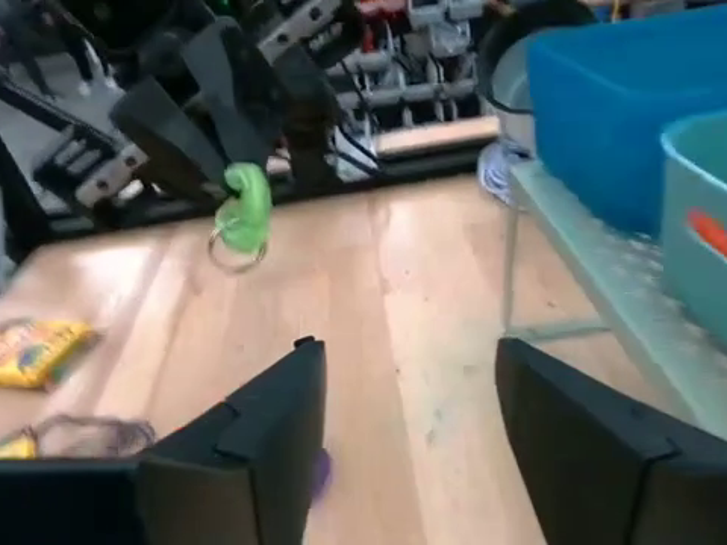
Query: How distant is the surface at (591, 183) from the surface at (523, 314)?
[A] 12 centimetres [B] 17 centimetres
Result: B
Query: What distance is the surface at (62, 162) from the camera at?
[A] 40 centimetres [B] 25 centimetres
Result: B
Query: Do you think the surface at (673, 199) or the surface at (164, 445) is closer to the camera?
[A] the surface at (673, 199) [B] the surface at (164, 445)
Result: B
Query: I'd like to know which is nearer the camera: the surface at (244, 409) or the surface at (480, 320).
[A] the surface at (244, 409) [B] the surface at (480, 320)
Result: A
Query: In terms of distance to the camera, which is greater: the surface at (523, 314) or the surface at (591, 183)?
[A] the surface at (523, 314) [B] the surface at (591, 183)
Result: A
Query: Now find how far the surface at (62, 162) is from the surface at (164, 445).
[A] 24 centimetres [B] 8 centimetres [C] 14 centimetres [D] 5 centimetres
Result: A
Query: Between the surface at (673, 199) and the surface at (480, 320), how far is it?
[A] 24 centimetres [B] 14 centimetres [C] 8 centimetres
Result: A
